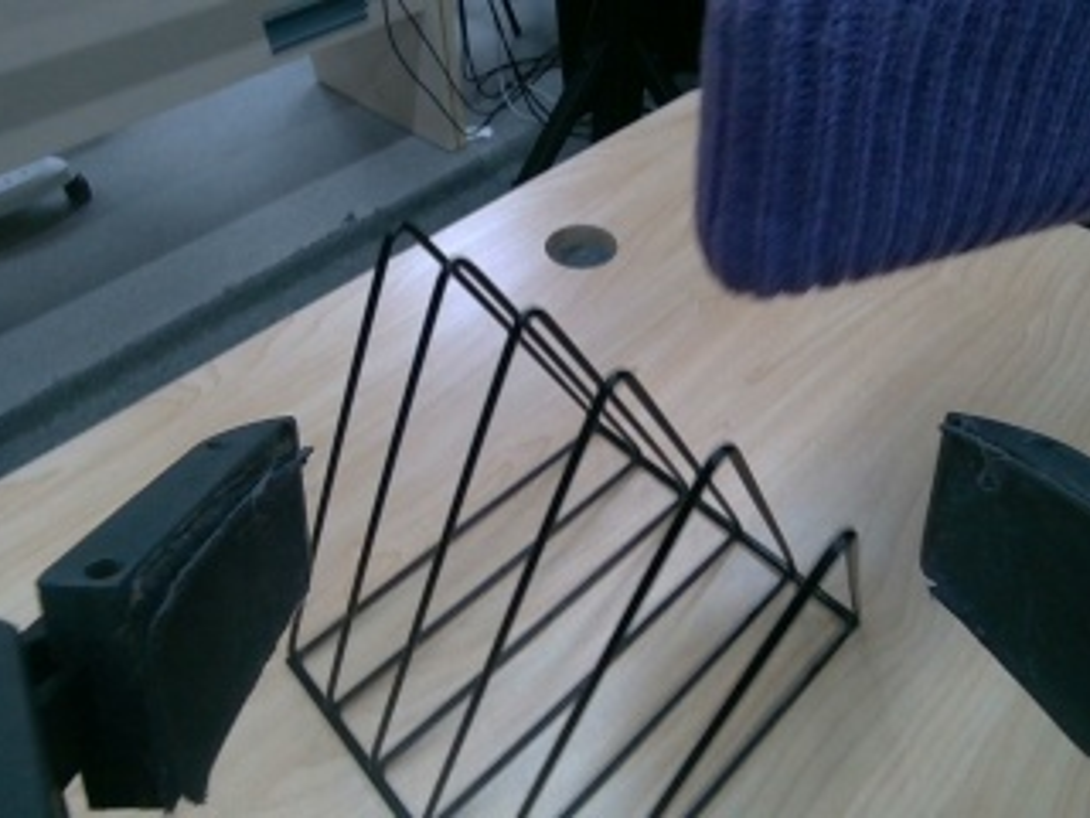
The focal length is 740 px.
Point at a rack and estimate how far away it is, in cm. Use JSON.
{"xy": [567, 625], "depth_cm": 32.4}
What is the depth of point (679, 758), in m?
0.287
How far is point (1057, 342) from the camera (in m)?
0.429
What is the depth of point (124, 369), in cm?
126.9
